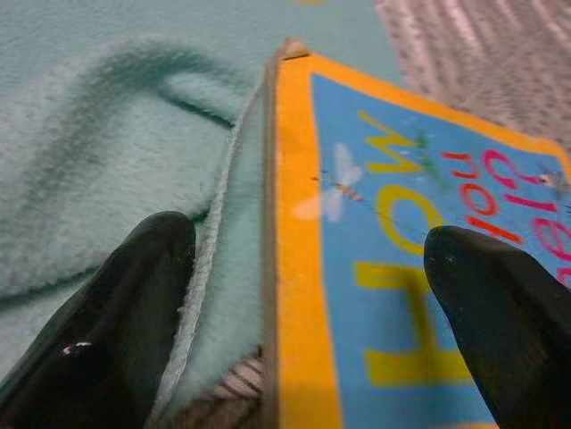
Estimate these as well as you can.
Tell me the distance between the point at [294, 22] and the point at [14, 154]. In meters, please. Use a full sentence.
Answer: The actual distance between the point at [294, 22] and the point at [14, 154] is close to 0.147 m.
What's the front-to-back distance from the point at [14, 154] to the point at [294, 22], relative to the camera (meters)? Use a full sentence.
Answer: The difference in camera distance, the point at [294, 22] minus the point at [14, 154], is 0.103 m.
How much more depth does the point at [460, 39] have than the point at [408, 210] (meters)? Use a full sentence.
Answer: The distance from the camera to the point at [460, 39] minus the distance to the point at [408, 210] comes out to 0.129 m.
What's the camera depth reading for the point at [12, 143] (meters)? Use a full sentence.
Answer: From where the picture was taken, the point at [12, 143] is about 0.079 m away.
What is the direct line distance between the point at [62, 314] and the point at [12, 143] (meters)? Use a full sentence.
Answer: The real-world distance between the point at [62, 314] and the point at [12, 143] is approximately 0.044 m.
